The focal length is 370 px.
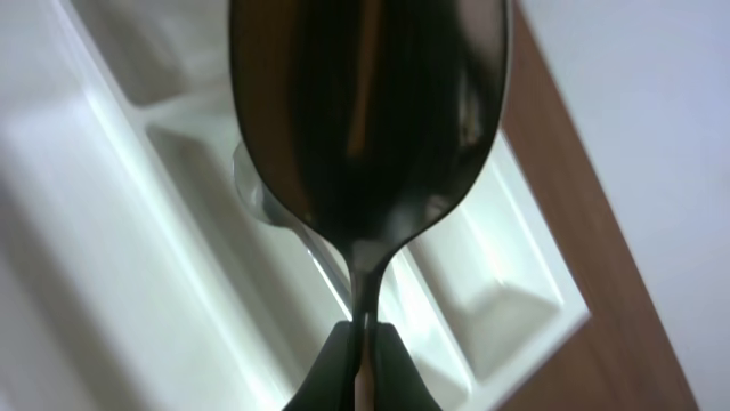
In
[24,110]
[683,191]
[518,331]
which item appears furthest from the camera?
[683,191]

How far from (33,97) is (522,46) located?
0.401m

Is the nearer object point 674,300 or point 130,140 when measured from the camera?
point 130,140

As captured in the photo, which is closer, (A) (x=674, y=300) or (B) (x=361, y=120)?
(B) (x=361, y=120)

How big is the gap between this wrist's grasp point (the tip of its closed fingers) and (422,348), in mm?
191

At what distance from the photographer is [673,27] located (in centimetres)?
28.7

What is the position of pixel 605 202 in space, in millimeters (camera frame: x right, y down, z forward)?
(259, -2, 391)

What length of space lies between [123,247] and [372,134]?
20.1 cm

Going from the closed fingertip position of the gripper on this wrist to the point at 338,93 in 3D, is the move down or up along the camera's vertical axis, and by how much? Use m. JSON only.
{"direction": "up", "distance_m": 0.061}

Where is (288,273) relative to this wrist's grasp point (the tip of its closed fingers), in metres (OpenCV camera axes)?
(-0.049, 0.012, 0.155)

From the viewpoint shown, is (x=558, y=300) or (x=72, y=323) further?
(x=558, y=300)

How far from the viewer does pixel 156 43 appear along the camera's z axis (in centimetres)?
24.2

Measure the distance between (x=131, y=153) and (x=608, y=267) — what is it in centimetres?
43.1

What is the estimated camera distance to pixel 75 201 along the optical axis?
0.214 m

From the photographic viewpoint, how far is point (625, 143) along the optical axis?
13.90 inches

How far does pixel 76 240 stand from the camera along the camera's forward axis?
0.212m

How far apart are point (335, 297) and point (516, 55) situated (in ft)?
0.969

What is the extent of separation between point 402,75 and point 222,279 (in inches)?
7.45

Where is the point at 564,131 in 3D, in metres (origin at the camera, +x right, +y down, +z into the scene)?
(0.209, -0.075, 0.380)

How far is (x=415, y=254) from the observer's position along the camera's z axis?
28.7 centimetres

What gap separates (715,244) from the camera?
1.078 feet

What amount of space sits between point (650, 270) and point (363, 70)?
0.442m

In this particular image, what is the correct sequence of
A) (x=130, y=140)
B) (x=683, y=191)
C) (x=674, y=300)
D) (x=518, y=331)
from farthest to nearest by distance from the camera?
(x=674, y=300) → (x=683, y=191) → (x=518, y=331) → (x=130, y=140)

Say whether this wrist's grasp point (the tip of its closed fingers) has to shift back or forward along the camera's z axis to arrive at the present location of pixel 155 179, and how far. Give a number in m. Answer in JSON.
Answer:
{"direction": "forward", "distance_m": 0.097}

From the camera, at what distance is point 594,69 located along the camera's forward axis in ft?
1.139

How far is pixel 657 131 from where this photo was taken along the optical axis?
32.7 centimetres

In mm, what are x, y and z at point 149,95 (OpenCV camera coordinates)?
(-137, -70, 237)
